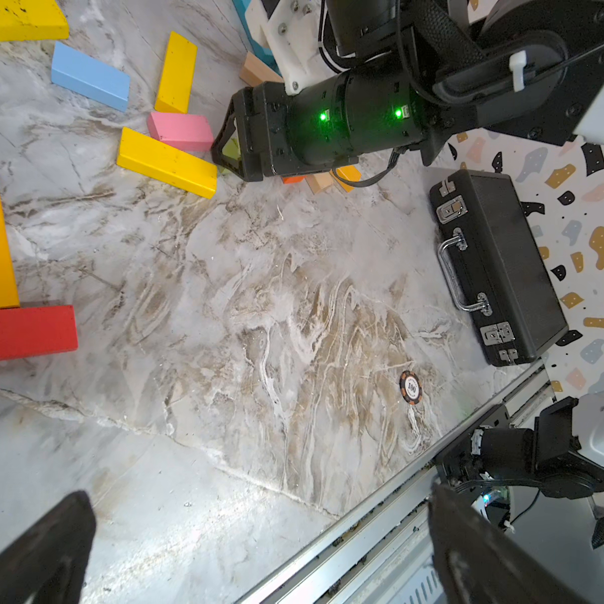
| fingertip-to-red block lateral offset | left: 15.7cm |
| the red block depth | 22.3cm |
